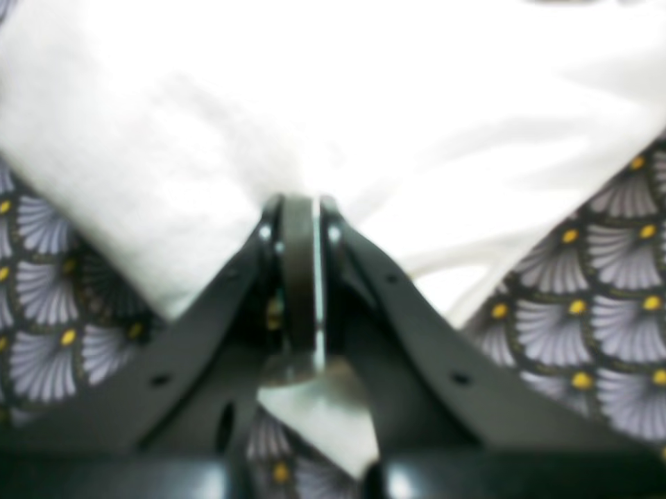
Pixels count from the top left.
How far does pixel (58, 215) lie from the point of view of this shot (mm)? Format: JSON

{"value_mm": 149}

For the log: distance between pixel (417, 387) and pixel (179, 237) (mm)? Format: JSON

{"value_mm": 101}

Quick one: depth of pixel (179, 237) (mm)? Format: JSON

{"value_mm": 132}

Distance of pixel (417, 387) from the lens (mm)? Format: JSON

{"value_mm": 63}

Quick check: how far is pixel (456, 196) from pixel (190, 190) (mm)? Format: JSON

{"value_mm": 94}

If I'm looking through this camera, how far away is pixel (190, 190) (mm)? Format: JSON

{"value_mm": 134}

